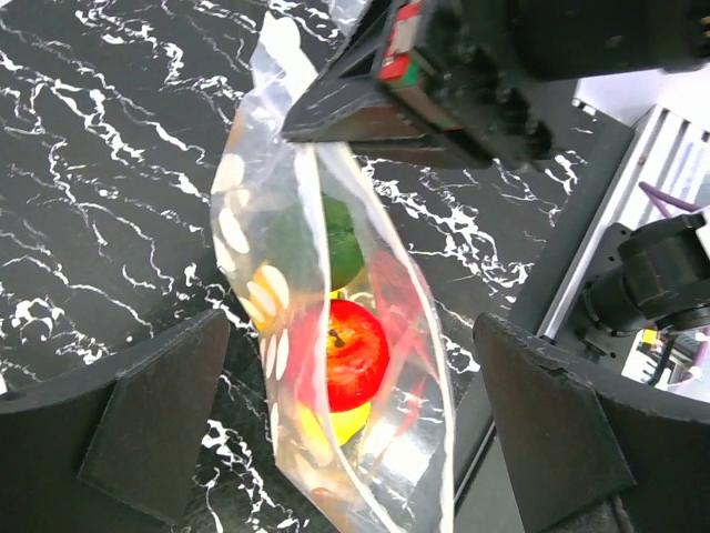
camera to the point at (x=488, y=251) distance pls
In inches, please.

Somewhere near 18.4 inches.

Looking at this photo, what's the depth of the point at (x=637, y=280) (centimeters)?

Roughly 35.4 centimeters from the viewpoint.

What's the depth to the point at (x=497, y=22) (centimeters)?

Close to 10.9 centimeters.

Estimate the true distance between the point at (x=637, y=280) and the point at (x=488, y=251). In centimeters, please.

Looks like 14.7 centimeters.

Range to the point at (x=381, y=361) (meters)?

Maybe 0.287 meters.

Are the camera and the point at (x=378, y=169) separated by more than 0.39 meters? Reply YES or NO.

YES

